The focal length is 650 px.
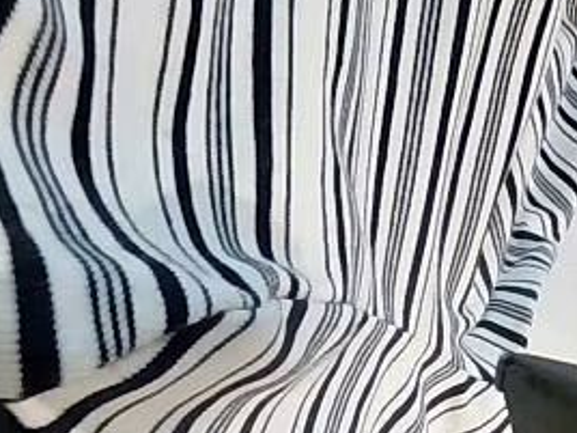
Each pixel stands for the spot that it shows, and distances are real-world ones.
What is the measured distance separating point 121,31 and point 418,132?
0.098 m

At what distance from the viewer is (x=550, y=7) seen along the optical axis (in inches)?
9.23

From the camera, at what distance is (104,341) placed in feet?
0.249

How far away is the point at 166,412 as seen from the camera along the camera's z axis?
0.094 meters

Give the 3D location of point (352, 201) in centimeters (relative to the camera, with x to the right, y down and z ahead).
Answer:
(1.4, -0.3, 14.8)

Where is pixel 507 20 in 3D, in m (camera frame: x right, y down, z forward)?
(0.066, -0.057, 0.211)

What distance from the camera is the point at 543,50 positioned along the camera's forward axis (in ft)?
0.774

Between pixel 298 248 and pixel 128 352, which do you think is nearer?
pixel 128 352

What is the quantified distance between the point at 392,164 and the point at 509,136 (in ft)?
0.248

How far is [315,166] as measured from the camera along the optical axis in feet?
0.437

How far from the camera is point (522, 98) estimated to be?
8.93 inches

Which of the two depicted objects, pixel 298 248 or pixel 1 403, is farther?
pixel 298 248

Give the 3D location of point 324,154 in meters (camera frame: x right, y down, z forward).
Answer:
(0.007, -0.012, 0.136)

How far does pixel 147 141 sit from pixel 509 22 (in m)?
0.151

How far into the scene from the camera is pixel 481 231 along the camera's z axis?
0.214m

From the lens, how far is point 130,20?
3.80 inches

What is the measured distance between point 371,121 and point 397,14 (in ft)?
0.082

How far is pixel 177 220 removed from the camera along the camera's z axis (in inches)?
3.95

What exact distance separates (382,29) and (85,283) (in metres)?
0.101

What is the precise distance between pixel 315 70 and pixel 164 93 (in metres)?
0.039
